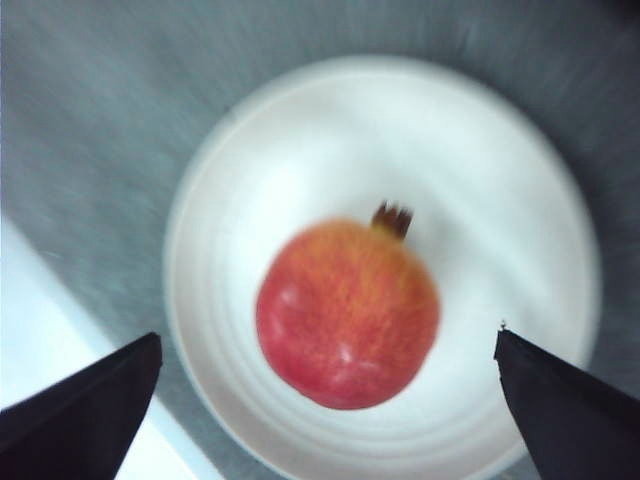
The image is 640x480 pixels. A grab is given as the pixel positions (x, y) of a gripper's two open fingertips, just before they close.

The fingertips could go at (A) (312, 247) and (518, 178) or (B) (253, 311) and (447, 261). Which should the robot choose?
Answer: B

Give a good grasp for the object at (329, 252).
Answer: [[266, 236], [442, 384]]

